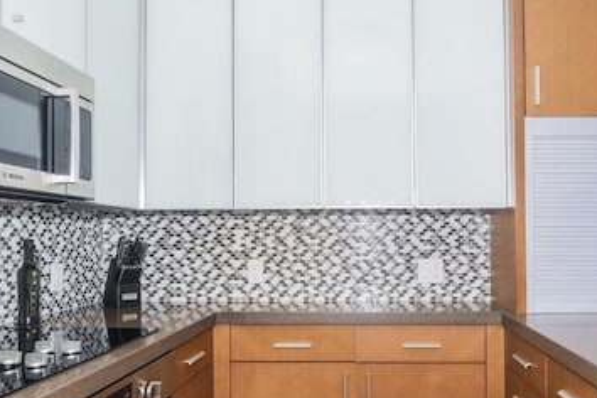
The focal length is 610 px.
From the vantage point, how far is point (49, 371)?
4.56 feet

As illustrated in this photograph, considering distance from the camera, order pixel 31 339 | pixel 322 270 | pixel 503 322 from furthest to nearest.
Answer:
1. pixel 322 270
2. pixel 503 322
3. pixel 31 339

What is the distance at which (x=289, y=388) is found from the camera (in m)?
2.40

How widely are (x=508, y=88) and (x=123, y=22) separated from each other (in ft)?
5.09

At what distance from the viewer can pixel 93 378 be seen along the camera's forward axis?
139 cm

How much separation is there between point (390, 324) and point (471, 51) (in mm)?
1165

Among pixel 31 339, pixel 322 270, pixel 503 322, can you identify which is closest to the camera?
pixel 31 339

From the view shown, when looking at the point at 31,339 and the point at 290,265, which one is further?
the point at 290,265

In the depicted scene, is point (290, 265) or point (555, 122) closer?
point (555, 122)

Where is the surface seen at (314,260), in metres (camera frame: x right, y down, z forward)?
(0.08, 0.29, 2.85)

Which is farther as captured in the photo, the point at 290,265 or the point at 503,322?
the point at 290,265

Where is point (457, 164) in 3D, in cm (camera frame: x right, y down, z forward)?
(66, -14, 248)

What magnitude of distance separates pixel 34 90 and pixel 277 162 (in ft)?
3.69

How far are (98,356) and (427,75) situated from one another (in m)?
1.67

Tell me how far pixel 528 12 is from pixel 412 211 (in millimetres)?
983

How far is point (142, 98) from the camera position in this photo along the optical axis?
2.65 m

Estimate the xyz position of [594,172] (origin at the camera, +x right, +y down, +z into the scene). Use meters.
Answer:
(1.16, -0.10, 2.30)

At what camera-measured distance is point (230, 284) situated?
289 cm

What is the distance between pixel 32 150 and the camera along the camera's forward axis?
5.28ft

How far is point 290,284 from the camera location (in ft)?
9.36

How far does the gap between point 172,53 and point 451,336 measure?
164 cm

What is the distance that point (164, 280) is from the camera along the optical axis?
292 cm

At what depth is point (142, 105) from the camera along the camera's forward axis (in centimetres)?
265
